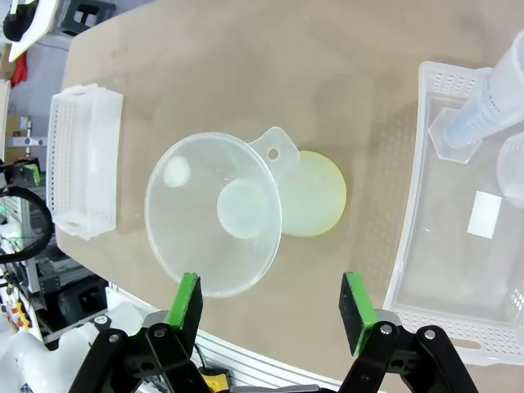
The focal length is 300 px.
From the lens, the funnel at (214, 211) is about 9.0 inches away.
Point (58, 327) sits 69.5 inches from the camera.
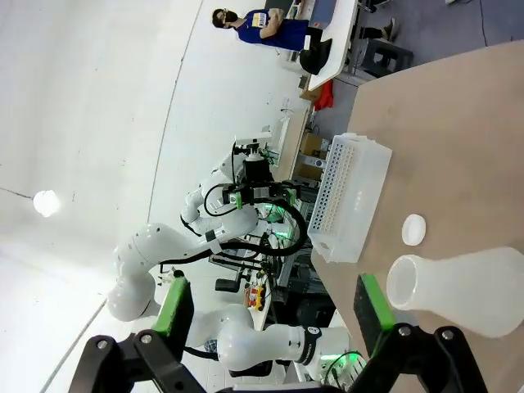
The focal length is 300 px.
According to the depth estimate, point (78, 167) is 160.6 inches from the camera.
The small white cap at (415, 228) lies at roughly 17.9 inches from the camera.
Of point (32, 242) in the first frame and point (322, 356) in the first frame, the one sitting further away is point (32, 242) in the first frame.
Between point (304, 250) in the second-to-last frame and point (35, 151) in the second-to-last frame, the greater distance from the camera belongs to point (35, 151) in the second-to-last frame.
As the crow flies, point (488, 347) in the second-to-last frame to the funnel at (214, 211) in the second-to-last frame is 13.0 inches.
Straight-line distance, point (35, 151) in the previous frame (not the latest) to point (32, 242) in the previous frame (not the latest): 70.0 inches.
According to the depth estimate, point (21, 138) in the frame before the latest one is 44.1 inches from the camera.
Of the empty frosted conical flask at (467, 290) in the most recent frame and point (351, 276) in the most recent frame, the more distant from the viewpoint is point (351, 276) in the most recent frame.
